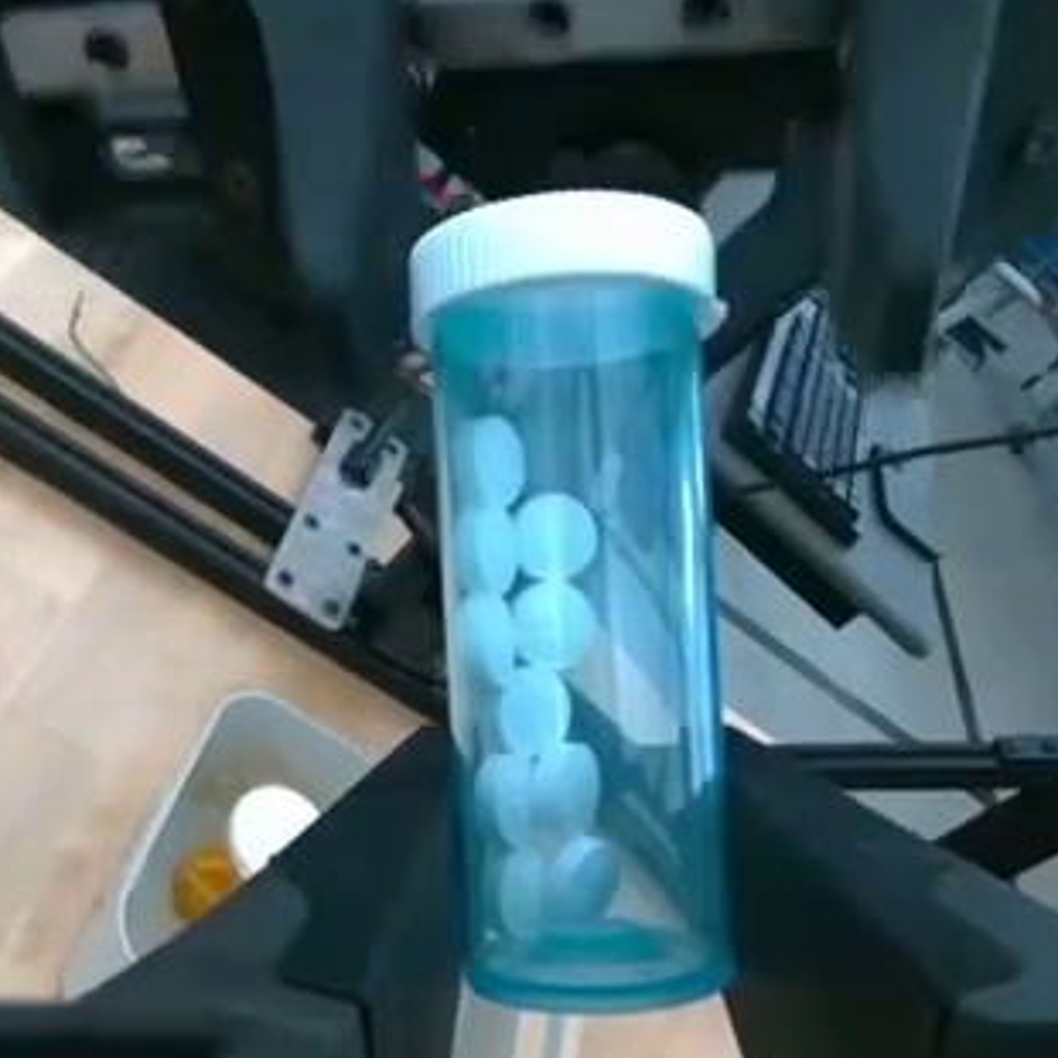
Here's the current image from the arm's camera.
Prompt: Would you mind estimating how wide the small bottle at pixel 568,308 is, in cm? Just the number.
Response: 2.1

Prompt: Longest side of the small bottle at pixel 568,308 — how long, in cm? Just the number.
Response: 6.4

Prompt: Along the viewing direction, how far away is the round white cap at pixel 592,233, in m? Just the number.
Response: 0.087

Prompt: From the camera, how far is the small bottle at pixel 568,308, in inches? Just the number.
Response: 3.5

